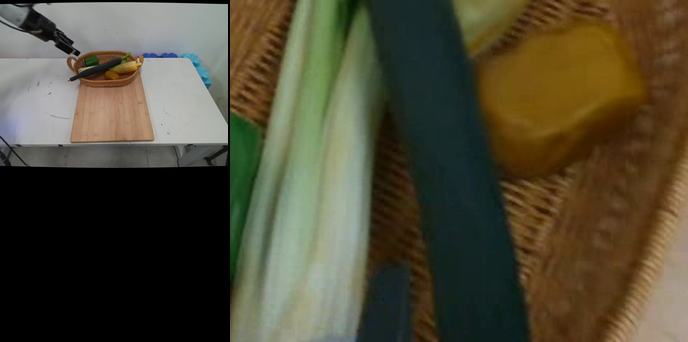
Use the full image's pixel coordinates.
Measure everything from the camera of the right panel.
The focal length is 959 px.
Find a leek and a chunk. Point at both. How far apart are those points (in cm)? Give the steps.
Leek: pixel (310, 227), depth ≈ 40.4 cm
Chunk: pixel (560, 92), depth ≈ 42.5 cm
Gap in the image plane ≈ 12.2 cm
Depth gap = 42.5 − 40.4 = 2.1 cm
Distance = √(gap in the image plane² + depth gap²) = √(12.2² + 2.1²) = 12.4 cm
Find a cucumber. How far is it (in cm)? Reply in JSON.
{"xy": [437, 146], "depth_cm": 36.9}
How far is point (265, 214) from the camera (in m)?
0.415
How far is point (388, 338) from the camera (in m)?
0.145
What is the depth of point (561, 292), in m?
0.430
